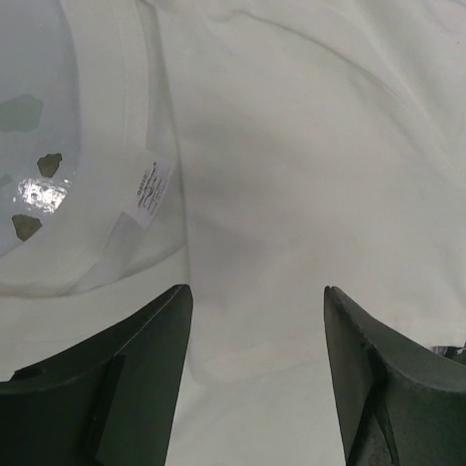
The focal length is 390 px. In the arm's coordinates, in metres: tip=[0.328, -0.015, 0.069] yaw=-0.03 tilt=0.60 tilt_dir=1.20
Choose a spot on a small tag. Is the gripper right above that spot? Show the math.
Small tag: pixel (143, 207)
Where the gripper would land: (235, 244)
Error right in the picture ≈ -0.045 m
Error up in the picture ≈ 0.022 m
Picture right, in the arm's axes = (cos(yaw), sin(yaw)) = (cos(-0.03), sin(-0.03)) = (1.000, -0.030)
Picture up, in the arm's axes = (-sin(yaw), cos(yaw)) = (0.030, 1.000)
Move = error right × picture right + error up × picture up = -0.045 × (1.000, -0.030) + 0.022 × (0.030, 1.000) = (-0.044, 0.023) m
New position = tip + move = (0.328, -0.015) + (-0.044, 0.023) = (0.284, 0.008) m
Distance to move = √((-0.044)² + 0.023²) = 0.050 m
Lined up (within 0.02 m)? 0.050 ≥ 0.02, so no
